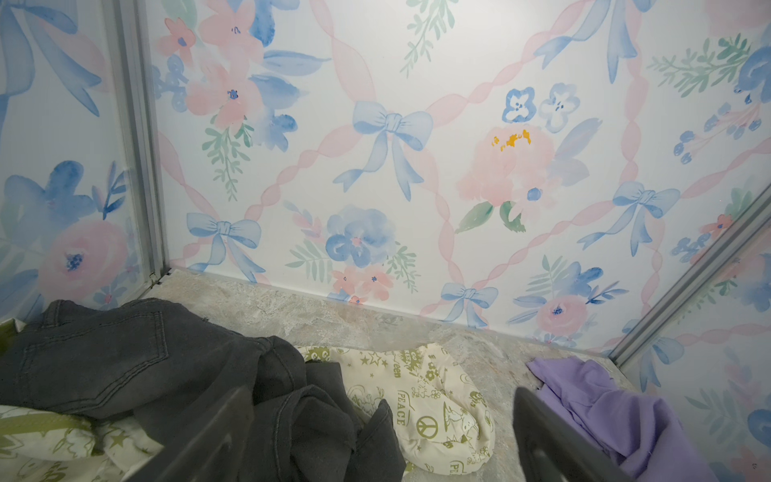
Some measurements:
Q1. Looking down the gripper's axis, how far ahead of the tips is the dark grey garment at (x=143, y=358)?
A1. It's 5.9 in.

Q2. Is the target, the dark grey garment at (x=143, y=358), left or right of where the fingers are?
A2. It's left for the dark grey garment at (x=143, y=358).

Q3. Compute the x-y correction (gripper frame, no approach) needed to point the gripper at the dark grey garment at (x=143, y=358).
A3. The gripper should go 9.8 in left and 5.5 in down.

